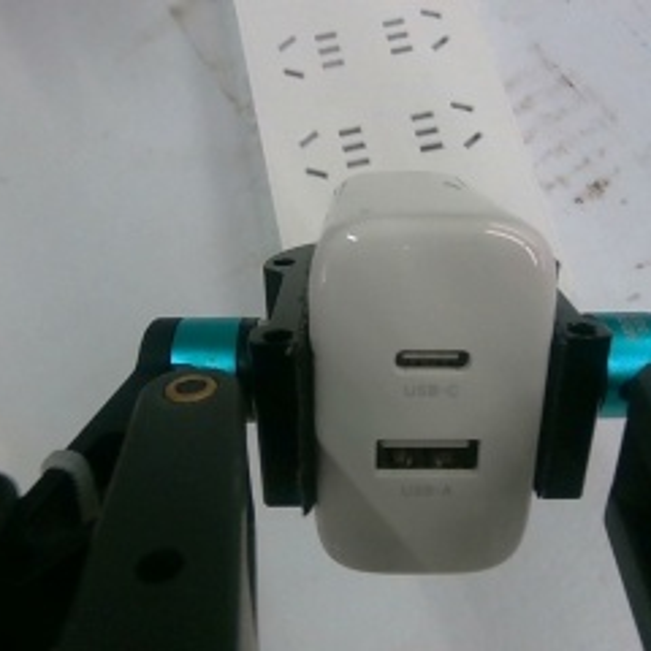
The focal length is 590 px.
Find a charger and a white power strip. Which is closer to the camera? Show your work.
Charger: pixel (432, 288), depth ≈ 8.0 cm
White power strip: pixel (375, 85), depth ≈ 20.7 cm
Depths: 8.0 < 20.7
Answer: charger
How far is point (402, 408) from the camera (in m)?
0.087
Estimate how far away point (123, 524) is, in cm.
5.4
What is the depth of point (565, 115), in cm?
23.4
